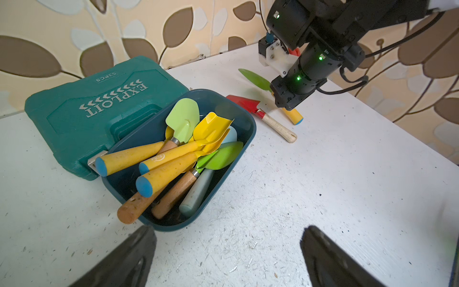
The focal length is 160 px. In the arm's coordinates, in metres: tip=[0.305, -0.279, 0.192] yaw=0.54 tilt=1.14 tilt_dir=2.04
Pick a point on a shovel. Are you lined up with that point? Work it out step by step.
Shovel: at (249, 104)
Where the gripper would land if lowered straight down: (212, 259)
Error right in the image ≈ 0.073 m
Error up in the image ≈ 0.299 m
Image right, in the arm's axes = (cos(yaw), sin(yaw)) = (cos(0.54), sin(0.54)) = (0.858, 0.514)
Image up, in the arm's axes = (-sin(yaw), cos(yaw)) = (-0.514, 0.858)
Move = error right × image right + error up × image up = 0.073 × (0.858, 0.514) + 0.299 × (-0.514, 0.858) = (-0.091, 0.294) m
Goal = tip + move = (0.305, -0.279) + (-0.091, 0.294) = (0.214, 0.015) m
Length of the move = √((-0.091)² + 0.294²) = 0.308 m
Lined up (within 0.02 m)? 0.308 ≥ 0.02, so no
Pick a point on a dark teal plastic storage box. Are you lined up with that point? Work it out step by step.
Dark teal plastic storage box: at (149, 134)
Where the gripper would land if lowered straight down: (212, 259)
Error right in the image ≈ -0.124 m
Error up in the image ≈ 0.167 m
Image right, in the arm's axes = (cos(yaw), sin(yaw)) = (cos(0.54), sin(0.54)) = (0.858, 0.514)
Image up, in the arm's axes = (-sin(yaw), cos(yaw)) = (-0.514, 0.858)
Move = error right × image right + error up × image up = -0.124 × (0.858, 0.514) + 0.167 × (-0.514, 0.858) = (-0.192, 0.080) m
Goal = tip + move = (0.305, -0.279) + (-0.192, 0.080) = (0.113, -0.199) m
Length of the move = √((-0.192)² + 0.080²) = 0.208 m
Lined up (within 0.02 m)? 0.208 ≥ 0.02, so no
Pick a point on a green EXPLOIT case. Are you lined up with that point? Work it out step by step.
Green EXPLOIT case: at (85, 114)
Where the gripper would land if lowered straight down: (212, 259)
Error right in the image ≈ -0.237 m
Error up in the image ≈ 0.192 m
Image right, in the arm's axes = (cos(yaw), sin(yaw)) = (cos(0.54), sin(0.54)) = (0.858, 0.514)
Image up, in the arm's axes = (-sin(yaw), cos(yaw)) = (-0.514, 0.858)
Move = error right × image right + error up × image up = -0.237 × (0.858, 0.514) + 0.192 × (-0.514, 0.858) = (-0.302, 0.043) m
Goal = tip + move = (0.305, -0.279) + (-0.302, 0.043) = (0.003, -0.236) m
Length of the move = √((-0.302)² + 0.043²) = 0.305 m
Lined up (within 0.02 m)? 0.305 ≥ 0.02, so no
